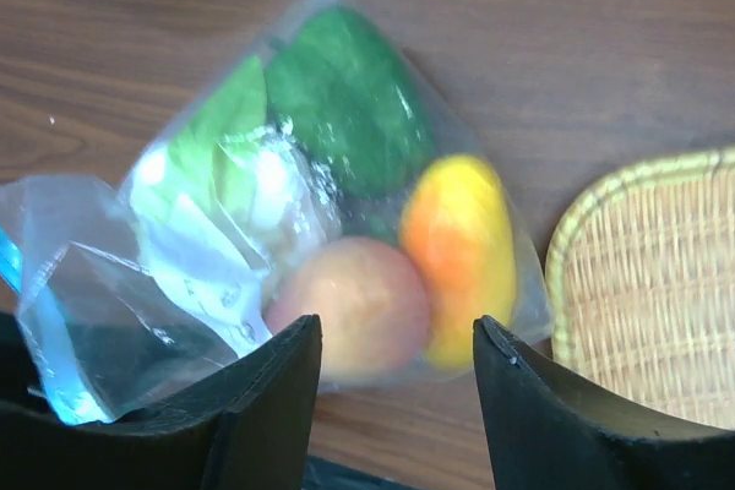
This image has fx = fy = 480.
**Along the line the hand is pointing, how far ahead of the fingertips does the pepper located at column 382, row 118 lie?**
124 millimeters.

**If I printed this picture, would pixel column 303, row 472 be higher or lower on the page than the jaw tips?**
Lower.

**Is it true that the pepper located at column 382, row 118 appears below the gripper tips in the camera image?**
No.

